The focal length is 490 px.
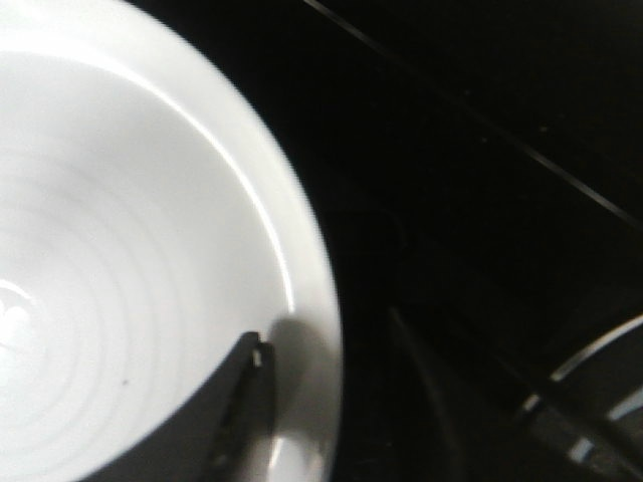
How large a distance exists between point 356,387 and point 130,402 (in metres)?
0.057

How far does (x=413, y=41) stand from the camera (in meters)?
0.131

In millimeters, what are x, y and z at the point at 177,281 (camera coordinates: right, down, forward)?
(-35, 13, 122)

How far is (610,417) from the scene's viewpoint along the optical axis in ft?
0.364

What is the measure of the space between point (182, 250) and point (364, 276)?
0.047 metres

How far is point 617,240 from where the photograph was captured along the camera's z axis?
0.127m

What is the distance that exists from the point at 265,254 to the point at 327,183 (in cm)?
2.8

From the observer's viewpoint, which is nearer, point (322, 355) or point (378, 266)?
point (322, 355)

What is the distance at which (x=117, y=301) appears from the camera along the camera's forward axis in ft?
0.404

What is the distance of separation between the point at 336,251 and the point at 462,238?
3.3cm

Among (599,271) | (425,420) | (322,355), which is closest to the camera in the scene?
(425,420)

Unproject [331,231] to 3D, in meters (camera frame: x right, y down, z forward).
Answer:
(0.003, 0.001, 0.131)

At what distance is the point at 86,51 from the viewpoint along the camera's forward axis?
0.116 meters

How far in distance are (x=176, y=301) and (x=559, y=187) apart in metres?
0.101

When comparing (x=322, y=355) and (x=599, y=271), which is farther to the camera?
(x=599, y=271)

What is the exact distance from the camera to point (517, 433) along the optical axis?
67 millimetres

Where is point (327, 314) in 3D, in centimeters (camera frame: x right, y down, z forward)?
(0.2, 1.8, 10.6)

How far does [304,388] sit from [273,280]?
0.025 metres

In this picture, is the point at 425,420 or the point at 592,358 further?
the point at 592,358

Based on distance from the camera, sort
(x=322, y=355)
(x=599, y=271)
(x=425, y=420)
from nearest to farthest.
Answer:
(x=425, y=420), (x=322, y=355), (x=599, y=271)

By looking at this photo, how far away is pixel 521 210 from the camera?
12.9 cm

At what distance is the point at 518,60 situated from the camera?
129mm

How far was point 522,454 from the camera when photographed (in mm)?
61
